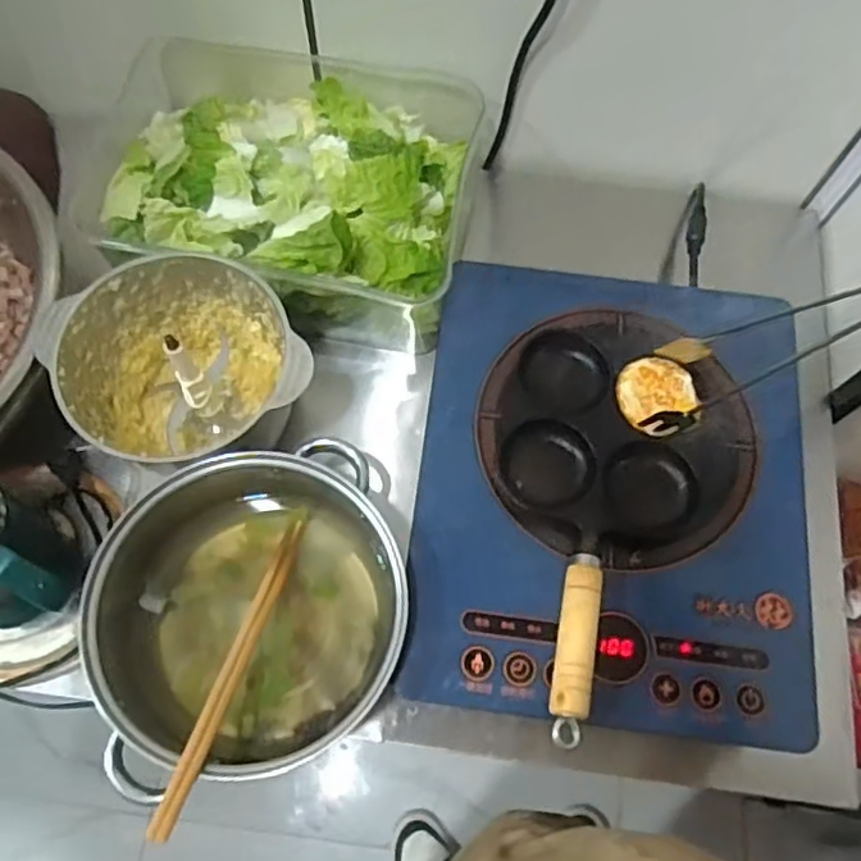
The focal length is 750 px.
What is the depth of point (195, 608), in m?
0.542
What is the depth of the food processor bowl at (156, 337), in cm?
66.4
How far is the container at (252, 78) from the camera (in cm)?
73.5
